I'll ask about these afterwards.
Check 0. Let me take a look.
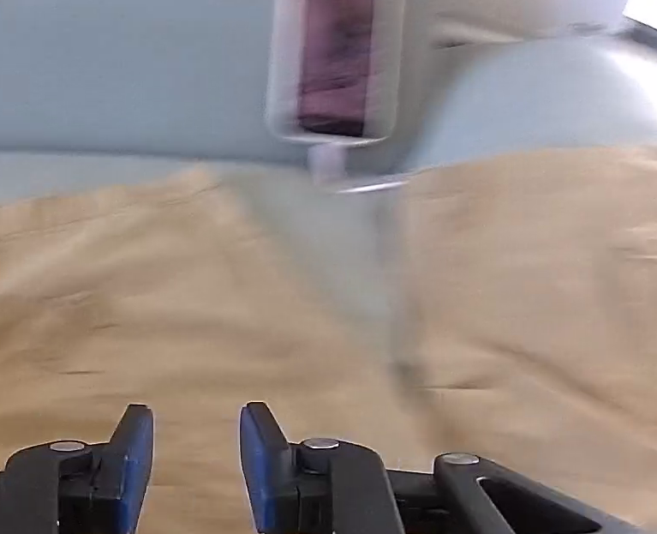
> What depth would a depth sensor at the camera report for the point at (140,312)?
It's about 13.3 inches away.
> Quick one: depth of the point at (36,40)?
16.0 inches.
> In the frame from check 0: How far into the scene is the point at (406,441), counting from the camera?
That's 12.4 inches.
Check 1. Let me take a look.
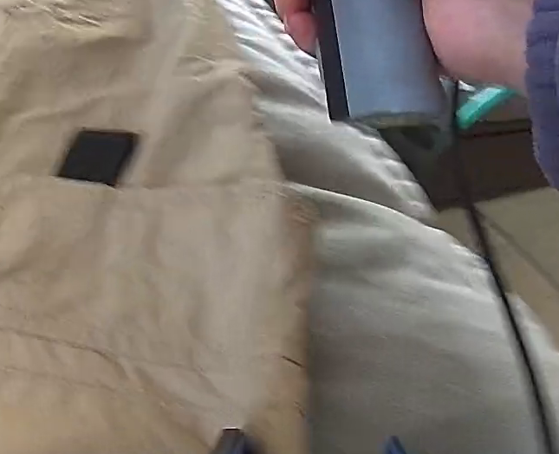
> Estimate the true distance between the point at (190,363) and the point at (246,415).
Best guess: 0.9 inches.
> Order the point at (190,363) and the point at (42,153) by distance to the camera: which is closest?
The point at (190,363), it seems.
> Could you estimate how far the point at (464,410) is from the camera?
Somewhere near 7.1 inches.
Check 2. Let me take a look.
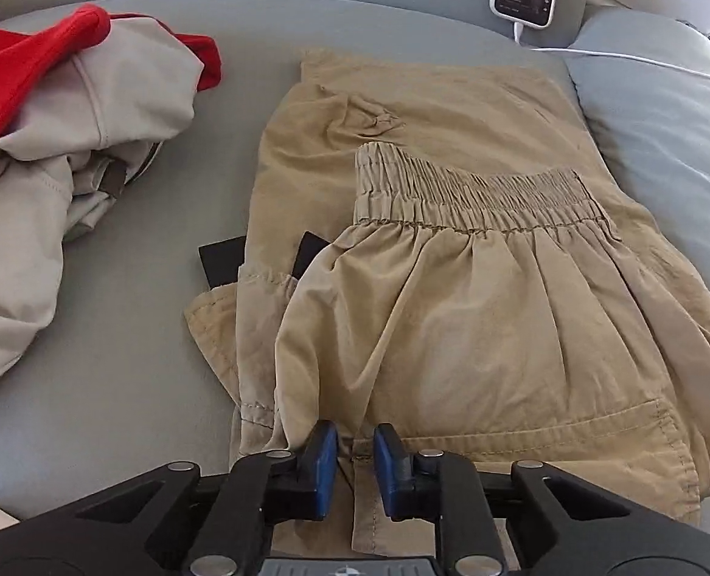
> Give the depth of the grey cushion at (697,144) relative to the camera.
The depth is 13.1 inches.
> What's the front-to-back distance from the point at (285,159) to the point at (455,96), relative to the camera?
Something like 3.8 inches.
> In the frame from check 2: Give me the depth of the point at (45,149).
Looks like 6.5 inches.
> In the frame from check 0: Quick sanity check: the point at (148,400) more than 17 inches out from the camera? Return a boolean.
false
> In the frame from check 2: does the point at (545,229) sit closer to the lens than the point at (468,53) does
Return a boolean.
true
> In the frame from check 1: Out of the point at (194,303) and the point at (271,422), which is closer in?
the point at (271,422)
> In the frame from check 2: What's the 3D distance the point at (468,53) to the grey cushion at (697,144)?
Somewhere around 10.0 inches.
